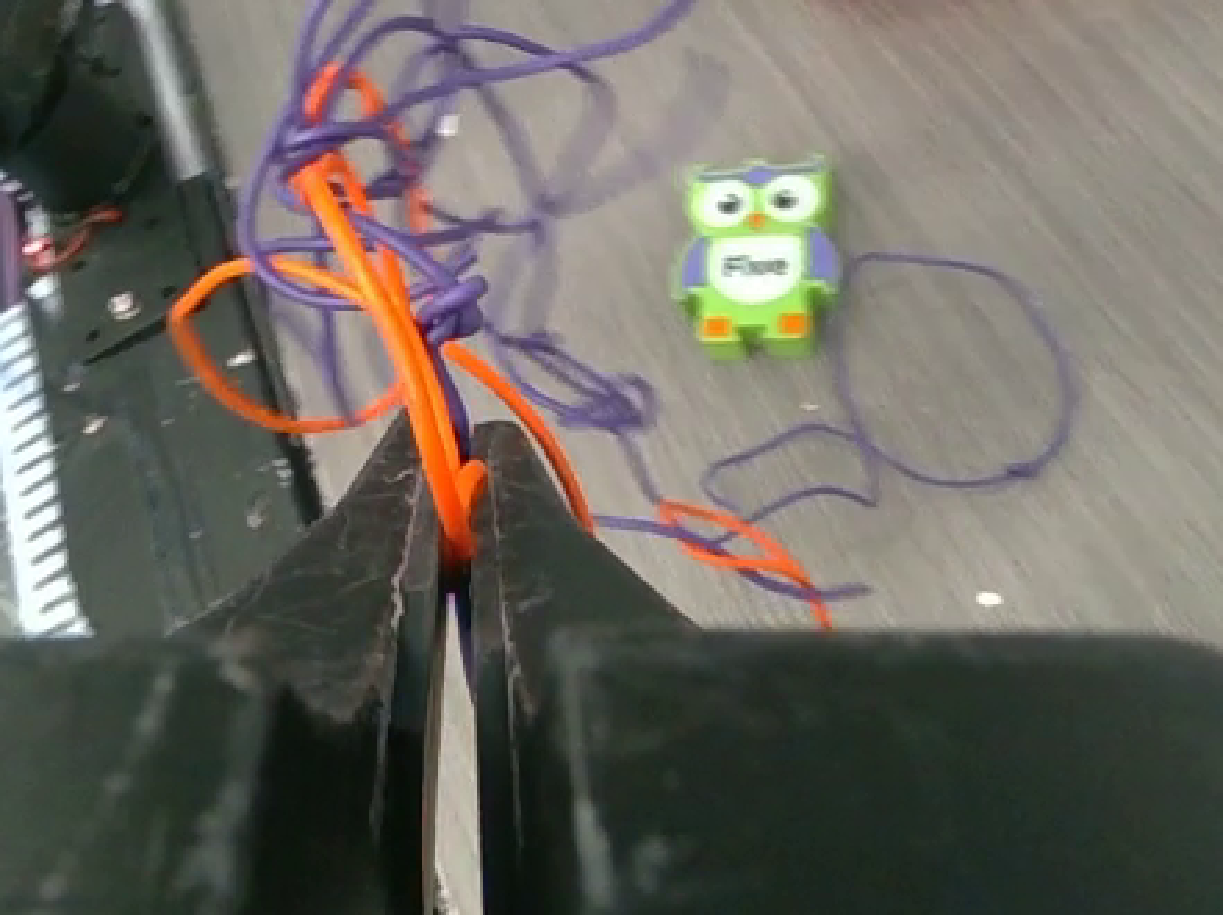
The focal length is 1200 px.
Set the gripper width for the green owl toy seen at (758,267): how wide is it?
5.3 centimeters
Camera distance of the green owl toy seen at (758,267)?
40.4 centimeters
